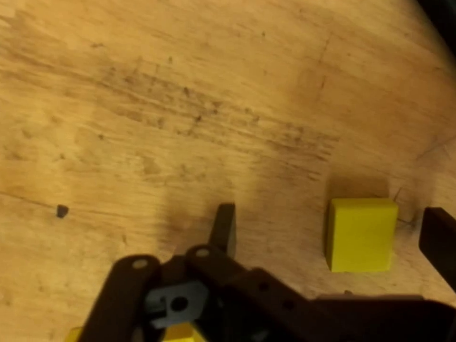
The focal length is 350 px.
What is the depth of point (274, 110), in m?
0.140
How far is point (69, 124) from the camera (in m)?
0.137
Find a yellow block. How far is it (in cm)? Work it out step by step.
Pixel: (363, 217)
Edge pixels: (361, 198), (361, 271)
Span in pixels = 271 - 198 = 73 px
Real span: about 3.3 cm
Distance = focal length * real span / span in pixels = 350 * 3.3 / 73 = 15.8 cm
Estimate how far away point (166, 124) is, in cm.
13.9
